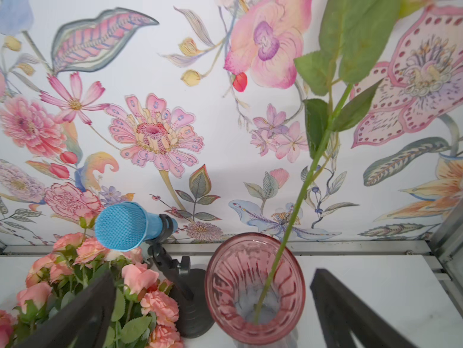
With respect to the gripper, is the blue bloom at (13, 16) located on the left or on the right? left
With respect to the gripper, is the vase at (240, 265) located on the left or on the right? right
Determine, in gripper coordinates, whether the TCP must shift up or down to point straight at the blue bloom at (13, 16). up
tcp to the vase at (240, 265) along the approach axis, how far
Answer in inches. 4.0
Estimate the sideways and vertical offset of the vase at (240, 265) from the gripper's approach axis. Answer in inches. right: 1.2, down: 4.2
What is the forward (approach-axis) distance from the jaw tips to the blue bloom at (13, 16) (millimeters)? 223
